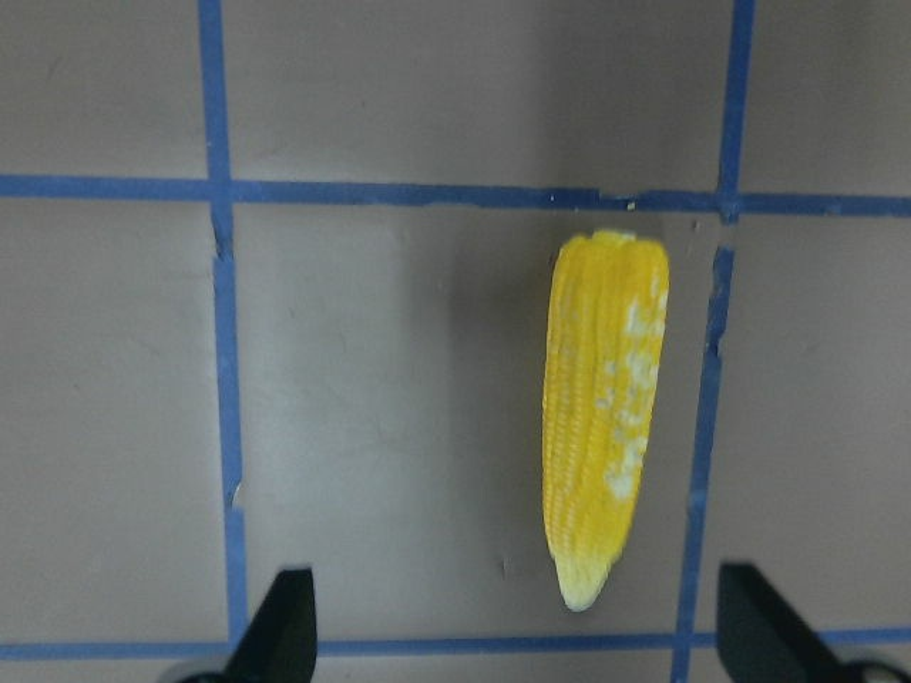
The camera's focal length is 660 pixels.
Prompt: Work out how far left or right the corn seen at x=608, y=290 is from the claw. (in millimeters)
Response: The arm's lateral step to align the jaws with the corn is 49 mm to the right.

Prompt: Forward distance along the gripper's pointing direction, fingertips to the corn? (in millimeters)
Response: The corn lies ahead of the gripper tips, along the gripper axis, by 127 mm.

